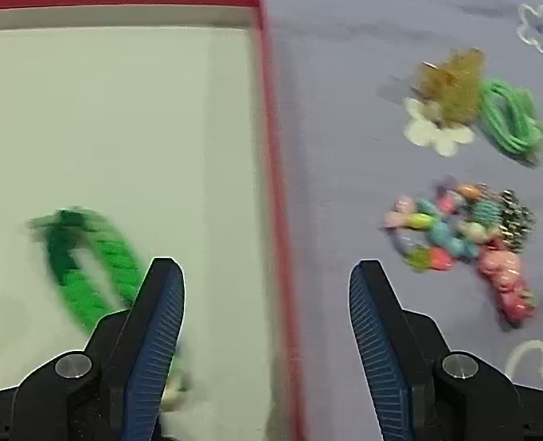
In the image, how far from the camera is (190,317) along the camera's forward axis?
0.194 meters

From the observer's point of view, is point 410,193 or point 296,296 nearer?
point 296,296

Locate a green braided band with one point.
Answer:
[94, 275]

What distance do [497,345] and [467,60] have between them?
5.96 inches

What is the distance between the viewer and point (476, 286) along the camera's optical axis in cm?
22.4

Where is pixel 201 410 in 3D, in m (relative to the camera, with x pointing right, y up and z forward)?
(-0.026, -0.073, 0.177)

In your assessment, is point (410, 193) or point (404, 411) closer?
point (404, 411)

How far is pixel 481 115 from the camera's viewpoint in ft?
0.877

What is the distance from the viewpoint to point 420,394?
77mm

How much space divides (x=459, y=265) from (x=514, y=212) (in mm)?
50

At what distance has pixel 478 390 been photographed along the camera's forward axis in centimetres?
7.5

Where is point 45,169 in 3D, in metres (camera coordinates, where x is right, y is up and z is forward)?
(-0.106, 0.022, 0.213)

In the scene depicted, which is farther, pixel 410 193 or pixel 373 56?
pixel 373 56

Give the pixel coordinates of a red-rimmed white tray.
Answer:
(266,134)

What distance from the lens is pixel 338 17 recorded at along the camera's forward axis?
280 millimetres

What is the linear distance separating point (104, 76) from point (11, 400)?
0.201m

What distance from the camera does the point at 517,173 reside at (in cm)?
25.9

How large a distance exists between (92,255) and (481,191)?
19.1 centimetres

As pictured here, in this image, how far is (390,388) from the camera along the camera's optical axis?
3.37 inches
